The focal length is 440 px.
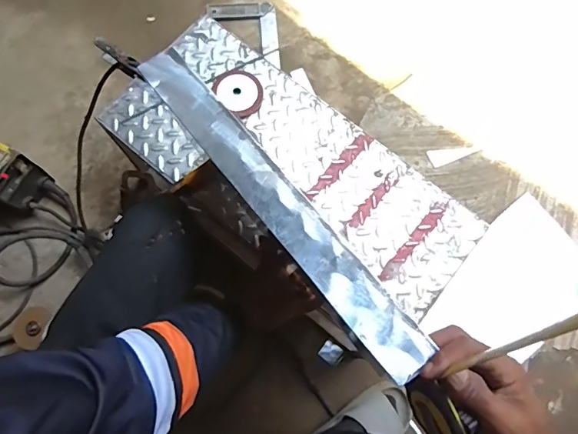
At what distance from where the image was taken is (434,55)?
1.186 metres

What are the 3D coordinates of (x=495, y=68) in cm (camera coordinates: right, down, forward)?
(54.0, -38.7, 115.7)

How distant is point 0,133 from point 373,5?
1.067 m

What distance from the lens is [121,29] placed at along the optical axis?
1237 millimetres

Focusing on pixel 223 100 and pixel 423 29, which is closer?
pixel 223 100

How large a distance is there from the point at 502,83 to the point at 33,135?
4.097 feet

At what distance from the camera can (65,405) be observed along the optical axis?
1.026 ft

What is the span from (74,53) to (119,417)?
1.153 m

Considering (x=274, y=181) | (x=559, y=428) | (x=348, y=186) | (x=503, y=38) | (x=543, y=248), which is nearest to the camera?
(x=274, y=181)

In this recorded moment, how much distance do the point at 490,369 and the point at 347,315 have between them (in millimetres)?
128

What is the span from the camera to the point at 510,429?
352 mm

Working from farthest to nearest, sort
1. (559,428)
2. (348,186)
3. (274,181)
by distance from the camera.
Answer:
(559,428)
(348,186)
(274,181)

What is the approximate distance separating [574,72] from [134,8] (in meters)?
1.185

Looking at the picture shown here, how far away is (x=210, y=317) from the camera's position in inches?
21.70

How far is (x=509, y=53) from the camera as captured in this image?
1.153 metres

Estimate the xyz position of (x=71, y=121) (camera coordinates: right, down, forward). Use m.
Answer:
(-0.550, -0.240, 1.117)

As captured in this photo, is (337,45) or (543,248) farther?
(337,45)

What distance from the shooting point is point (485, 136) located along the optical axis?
1.175 m

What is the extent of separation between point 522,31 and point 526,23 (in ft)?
0.074

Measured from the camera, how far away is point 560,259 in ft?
3.423

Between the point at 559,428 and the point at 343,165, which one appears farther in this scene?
the point at 559,428

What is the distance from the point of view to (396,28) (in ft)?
4.013

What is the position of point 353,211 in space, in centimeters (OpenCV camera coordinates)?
(11.3, -1.0, 77.2)
